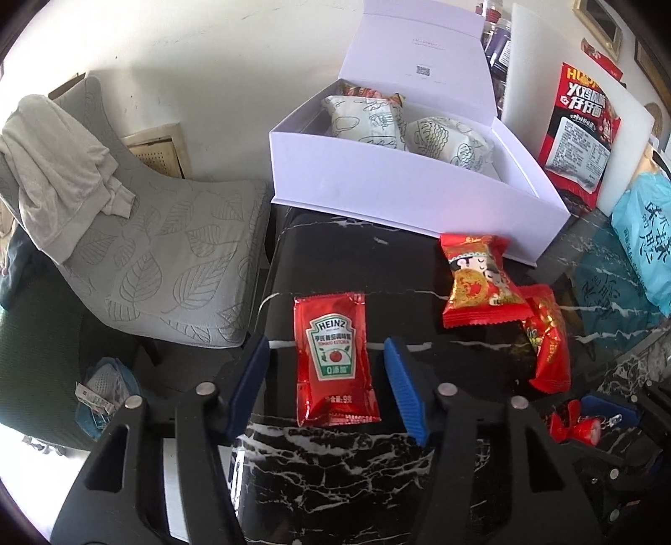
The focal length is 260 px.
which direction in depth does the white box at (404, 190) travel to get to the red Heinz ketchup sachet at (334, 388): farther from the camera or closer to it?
Closer
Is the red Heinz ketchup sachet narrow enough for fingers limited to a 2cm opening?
No
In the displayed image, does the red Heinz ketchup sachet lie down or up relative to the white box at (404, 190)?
Down
